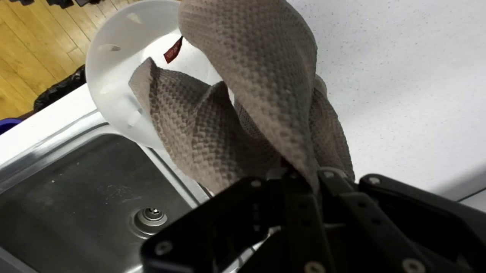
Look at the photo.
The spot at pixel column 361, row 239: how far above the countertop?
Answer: ~395 millimeters
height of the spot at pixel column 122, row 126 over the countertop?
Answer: ~81 millimeters
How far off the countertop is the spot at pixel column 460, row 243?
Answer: ~393 millimeters
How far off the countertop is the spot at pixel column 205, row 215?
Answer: ~374 millimeters
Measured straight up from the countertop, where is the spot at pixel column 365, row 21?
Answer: ~0 millimeters
